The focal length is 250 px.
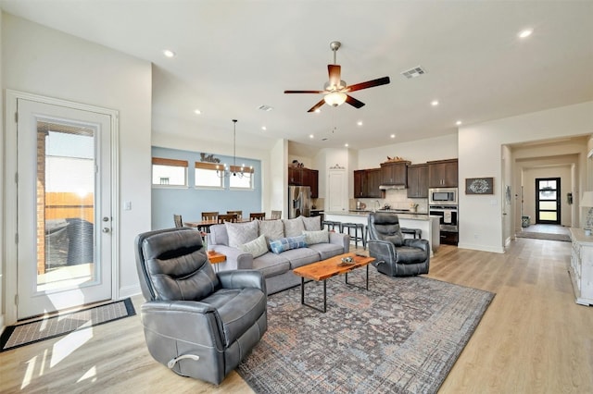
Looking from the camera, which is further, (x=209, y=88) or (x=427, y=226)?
(x=427, y=226)

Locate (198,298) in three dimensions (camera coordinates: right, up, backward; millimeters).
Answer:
(-873, -906, -2207)

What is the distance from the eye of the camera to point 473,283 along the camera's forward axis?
12.4ft

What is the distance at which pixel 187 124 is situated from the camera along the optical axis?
6266mm

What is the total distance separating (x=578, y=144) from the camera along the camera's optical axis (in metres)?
6.55

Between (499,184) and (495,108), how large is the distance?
179cm

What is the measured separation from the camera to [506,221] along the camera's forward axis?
253 inches

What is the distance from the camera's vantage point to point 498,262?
4996mm

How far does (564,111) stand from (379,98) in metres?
3.84

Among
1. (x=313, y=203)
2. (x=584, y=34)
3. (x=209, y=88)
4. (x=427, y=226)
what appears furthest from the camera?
(x=313, y=203)

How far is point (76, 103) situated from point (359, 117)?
201 inches

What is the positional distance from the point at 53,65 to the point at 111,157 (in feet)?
3.81

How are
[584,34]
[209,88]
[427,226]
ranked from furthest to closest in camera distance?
1. [427,226]
2. [209,88]
3. [584,34]

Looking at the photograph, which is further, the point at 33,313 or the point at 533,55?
the point at 533,55

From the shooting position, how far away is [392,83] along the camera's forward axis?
407 cm

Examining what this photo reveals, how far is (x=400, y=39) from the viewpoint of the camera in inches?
115

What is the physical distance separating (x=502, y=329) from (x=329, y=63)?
12.3 ft

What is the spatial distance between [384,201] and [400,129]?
3.04 m

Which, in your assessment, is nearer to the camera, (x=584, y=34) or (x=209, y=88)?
(x=584, y=34)

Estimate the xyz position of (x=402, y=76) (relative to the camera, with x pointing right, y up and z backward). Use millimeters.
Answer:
(1637, 1866, -3814)

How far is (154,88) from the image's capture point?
4.31 metres

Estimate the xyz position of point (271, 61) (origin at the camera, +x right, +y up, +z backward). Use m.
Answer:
(-0.35, 1.89, -3.44)

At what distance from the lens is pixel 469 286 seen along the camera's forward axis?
3.66m
